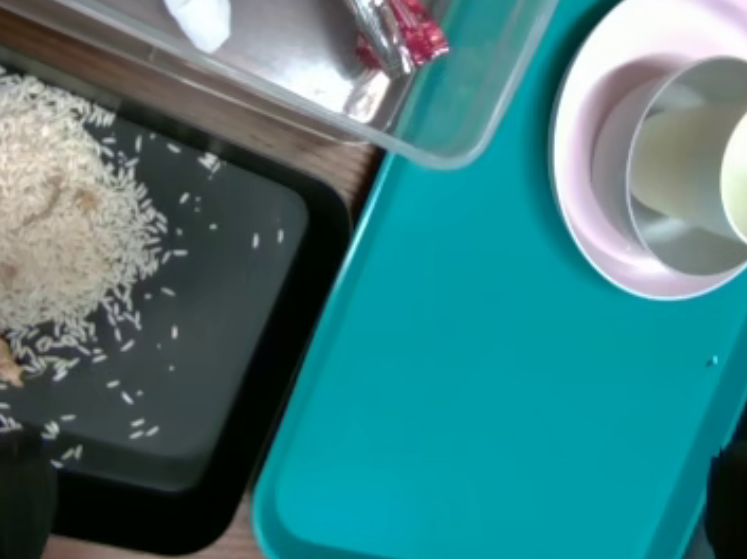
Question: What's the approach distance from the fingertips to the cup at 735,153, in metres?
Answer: 0.229 m

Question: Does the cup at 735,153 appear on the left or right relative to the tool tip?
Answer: right

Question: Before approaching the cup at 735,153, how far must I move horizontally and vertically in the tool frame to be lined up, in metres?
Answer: 0.163 m to the right; 0.037 m down

